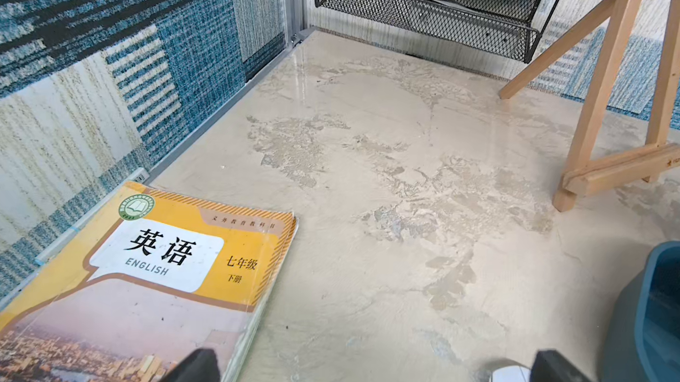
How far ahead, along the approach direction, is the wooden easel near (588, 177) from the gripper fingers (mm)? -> roughly 233mm
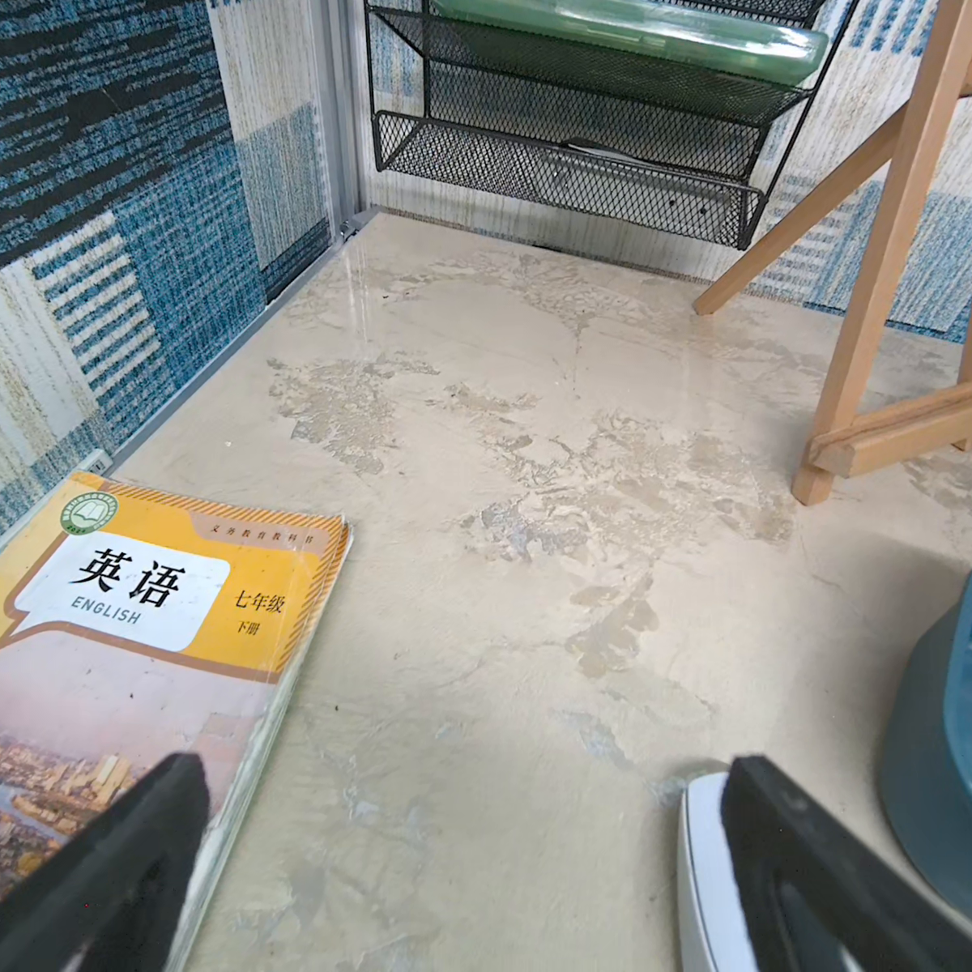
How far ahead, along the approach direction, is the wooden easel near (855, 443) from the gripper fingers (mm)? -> roughly 223mm
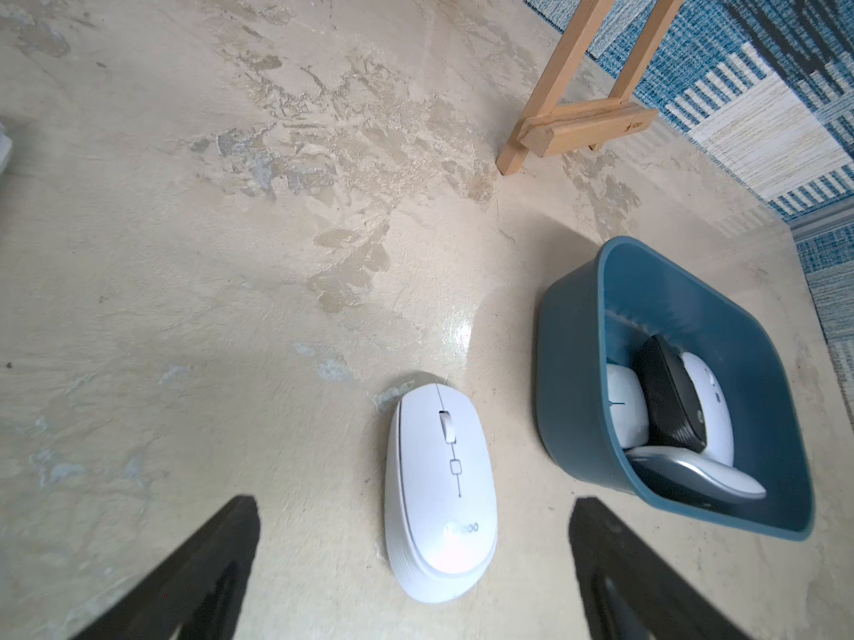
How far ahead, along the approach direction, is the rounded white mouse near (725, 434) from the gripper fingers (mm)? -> roughly 167mm
